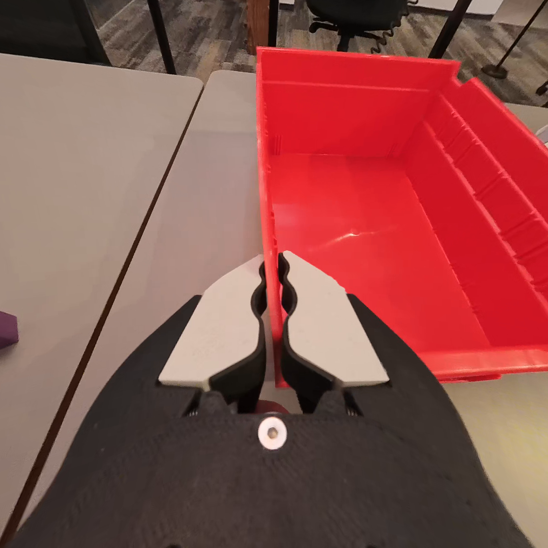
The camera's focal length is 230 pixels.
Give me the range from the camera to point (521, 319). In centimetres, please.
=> 17.8
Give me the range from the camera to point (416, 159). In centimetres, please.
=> 28.5
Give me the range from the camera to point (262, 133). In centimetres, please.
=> 16.9
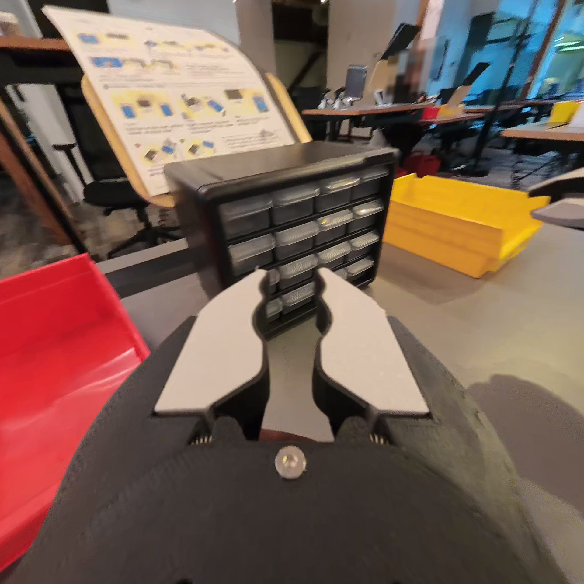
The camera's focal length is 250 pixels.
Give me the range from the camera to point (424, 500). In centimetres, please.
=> 4.4
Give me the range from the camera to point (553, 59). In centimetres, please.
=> 475.4
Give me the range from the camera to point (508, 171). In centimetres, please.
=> 358.8
